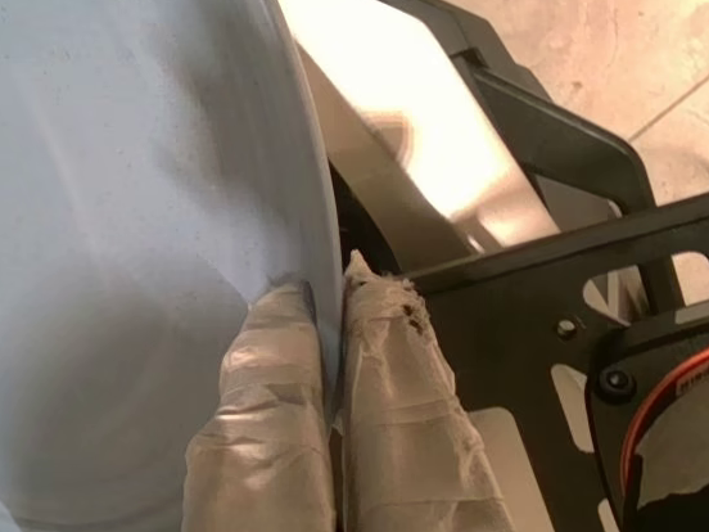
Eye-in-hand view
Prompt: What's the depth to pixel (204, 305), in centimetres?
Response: Pixel (204, 305) sits about 17.7 cm away.

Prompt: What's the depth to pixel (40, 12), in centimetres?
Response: Pixel (40, 12) sits about 16.3 cm away.

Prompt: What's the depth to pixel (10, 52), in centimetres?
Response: Pixel (10, 52) sits about 17.0 cm away.

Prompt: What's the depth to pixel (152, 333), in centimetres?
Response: Pixel (152, 333) sits about 18.6 cm away.

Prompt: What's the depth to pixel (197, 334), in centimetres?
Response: Pixel (197, 334) sits about 18.0 cm away.

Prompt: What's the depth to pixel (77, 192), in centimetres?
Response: Pixel (77, 192) sits about 18.0 cm away.

